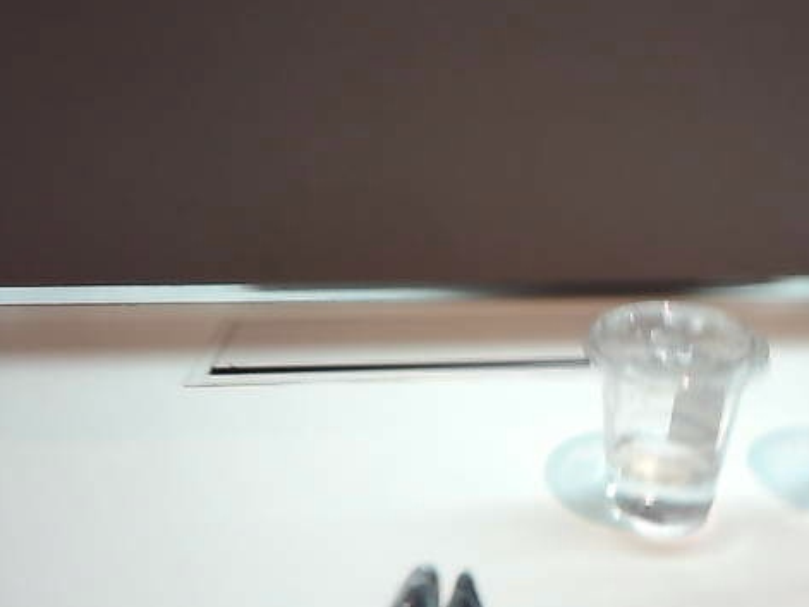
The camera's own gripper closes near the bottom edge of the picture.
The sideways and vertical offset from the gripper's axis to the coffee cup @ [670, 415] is 8.5 cm right and 17.4 cm down.
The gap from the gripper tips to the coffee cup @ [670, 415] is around 32.5 cm.
